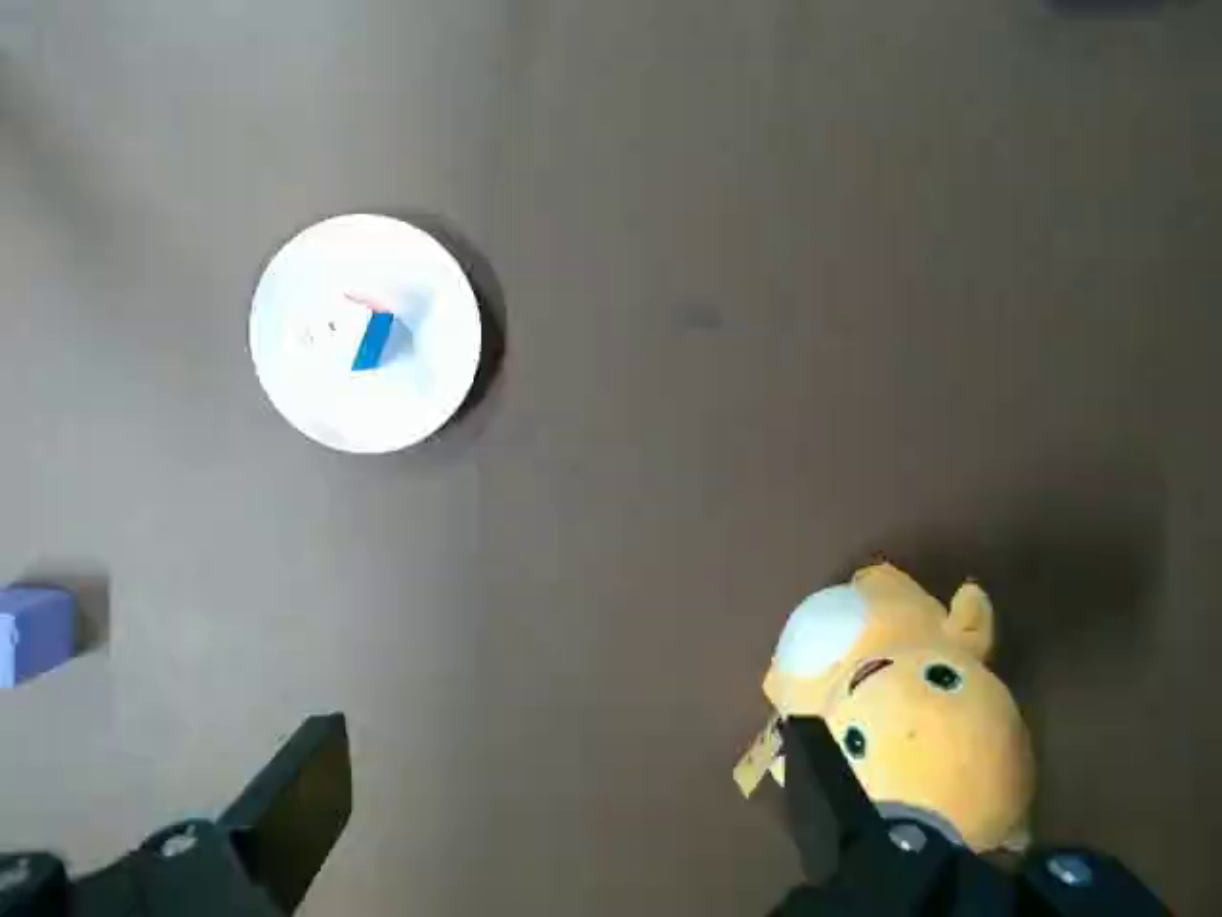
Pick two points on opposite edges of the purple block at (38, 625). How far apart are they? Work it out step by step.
Actual size ≈ 7.1 cm
Opposite edges: (38, 587), (38, 673)
Apparent size = 673 - 587 = 86 px
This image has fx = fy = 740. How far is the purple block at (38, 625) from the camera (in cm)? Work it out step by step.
Distance from the camera = focal length × actual size / apparent size = 740 × 7.1 / 86 = 61.1 cm
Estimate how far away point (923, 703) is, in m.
0.396
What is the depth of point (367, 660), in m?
0.625
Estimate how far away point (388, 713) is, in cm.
62.9
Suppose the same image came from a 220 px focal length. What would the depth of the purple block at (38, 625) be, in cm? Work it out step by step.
Distance from the camera = focal length × actual size / apparent size = 220 × 7.1 / 86 = 18.2 cm
